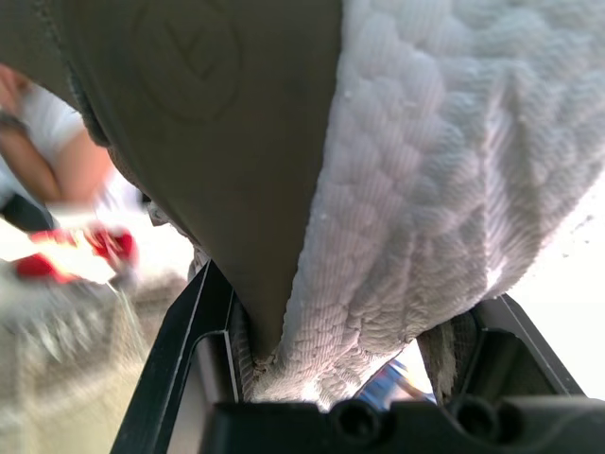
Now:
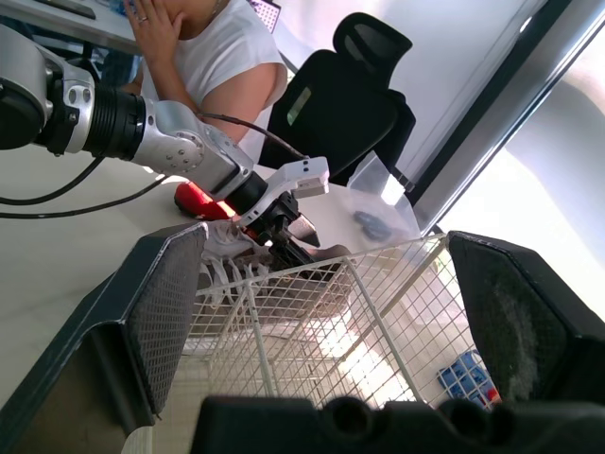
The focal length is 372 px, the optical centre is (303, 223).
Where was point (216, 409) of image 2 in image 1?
on the gripper
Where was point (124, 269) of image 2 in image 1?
on the gripper
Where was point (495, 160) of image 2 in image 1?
hidden
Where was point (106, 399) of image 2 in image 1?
on the gripper
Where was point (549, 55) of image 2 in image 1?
hidden
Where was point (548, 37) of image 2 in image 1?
hidden
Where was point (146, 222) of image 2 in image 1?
out of view
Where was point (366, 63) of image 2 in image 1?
hidden
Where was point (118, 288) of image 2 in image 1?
on the gripper
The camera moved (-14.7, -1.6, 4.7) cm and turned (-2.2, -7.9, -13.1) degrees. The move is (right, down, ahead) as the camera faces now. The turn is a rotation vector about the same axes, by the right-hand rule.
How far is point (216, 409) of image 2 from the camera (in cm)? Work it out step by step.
Match in image 1: it moves with the camera, so can't triangulate
Estimated depth ≈ 4.6 cm
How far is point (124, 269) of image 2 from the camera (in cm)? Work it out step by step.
Match in image 1: it moves with the camera, so can't triangulate
Estimated depth ≈ 7.0 cm
